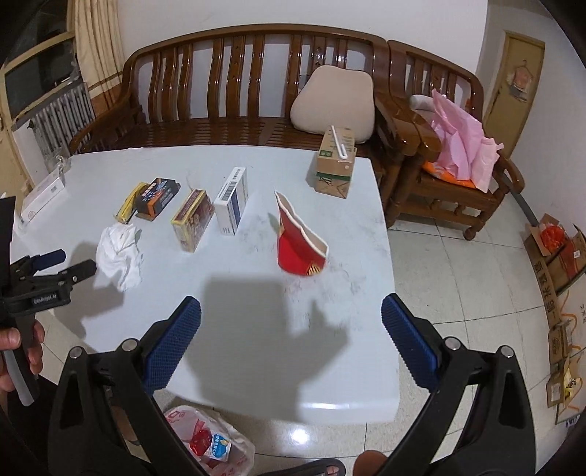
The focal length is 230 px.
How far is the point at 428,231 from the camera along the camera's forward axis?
105.8cm

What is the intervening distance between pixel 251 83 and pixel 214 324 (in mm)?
1242

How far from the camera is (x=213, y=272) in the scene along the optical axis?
27.3 cm

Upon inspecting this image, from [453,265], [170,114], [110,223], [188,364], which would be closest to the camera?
[188,364]

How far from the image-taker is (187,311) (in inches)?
3.71

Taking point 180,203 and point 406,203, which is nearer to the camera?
point 180,203

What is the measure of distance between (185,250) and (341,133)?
32.1cm

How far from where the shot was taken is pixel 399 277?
875 millimetres

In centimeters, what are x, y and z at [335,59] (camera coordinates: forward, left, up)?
(94.0, -23.1, 95.5)

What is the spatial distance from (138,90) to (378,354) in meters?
1.876

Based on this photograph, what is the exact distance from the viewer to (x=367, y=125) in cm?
90.1

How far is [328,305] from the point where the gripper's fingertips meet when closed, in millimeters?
137

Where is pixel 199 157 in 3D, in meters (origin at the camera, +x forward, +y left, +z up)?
(0.451, 0.208, 0.173)

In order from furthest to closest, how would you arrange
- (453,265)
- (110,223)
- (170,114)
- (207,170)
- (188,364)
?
(170,114), (453,265), (207,170), (110,223), (188,364)

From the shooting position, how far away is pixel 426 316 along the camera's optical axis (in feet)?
2.493

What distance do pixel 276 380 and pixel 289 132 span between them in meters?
1.049

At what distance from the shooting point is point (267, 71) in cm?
104.5

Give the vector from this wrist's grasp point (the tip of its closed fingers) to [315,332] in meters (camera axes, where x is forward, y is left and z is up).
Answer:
(0.101, -0.023, -0.070)

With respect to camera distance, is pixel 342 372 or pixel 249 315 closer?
pixel 342 372

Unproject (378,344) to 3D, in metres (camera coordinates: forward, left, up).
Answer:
(0.221, -0.096, -0.124)

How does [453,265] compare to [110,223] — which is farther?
[453,265]

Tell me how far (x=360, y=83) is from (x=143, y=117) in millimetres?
1454

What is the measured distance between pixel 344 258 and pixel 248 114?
3.743ft

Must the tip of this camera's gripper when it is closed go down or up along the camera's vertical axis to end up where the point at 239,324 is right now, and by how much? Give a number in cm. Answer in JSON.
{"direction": "down", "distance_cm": 6.3}

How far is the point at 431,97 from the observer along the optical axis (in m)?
0.865

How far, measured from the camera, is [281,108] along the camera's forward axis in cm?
119.9

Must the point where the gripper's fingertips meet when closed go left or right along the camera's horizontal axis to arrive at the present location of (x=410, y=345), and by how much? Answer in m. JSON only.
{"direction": "right", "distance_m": 0.047}
